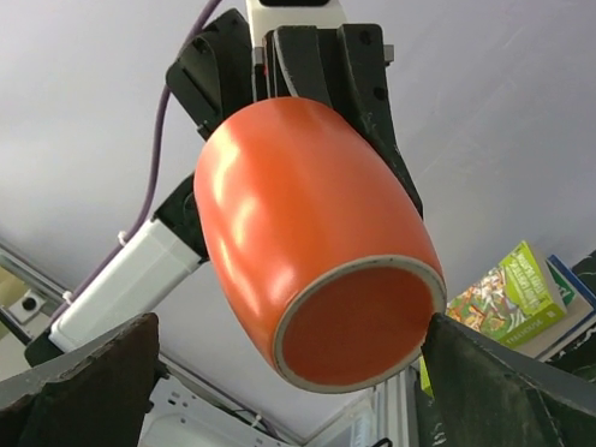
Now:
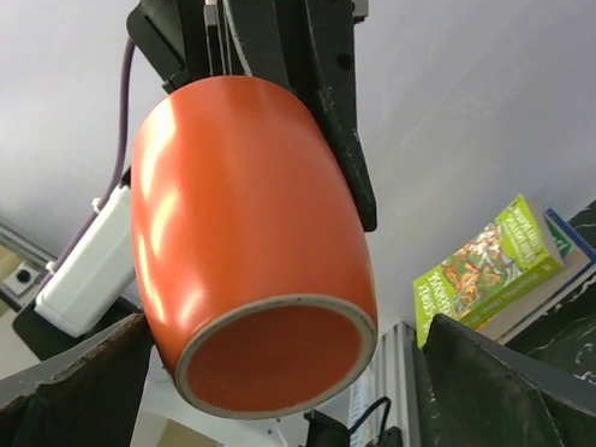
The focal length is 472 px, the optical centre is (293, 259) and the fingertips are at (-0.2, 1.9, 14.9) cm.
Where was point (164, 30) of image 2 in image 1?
[200, 80]
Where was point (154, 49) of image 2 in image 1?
[189, 98]
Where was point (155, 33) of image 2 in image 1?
[191, 83]
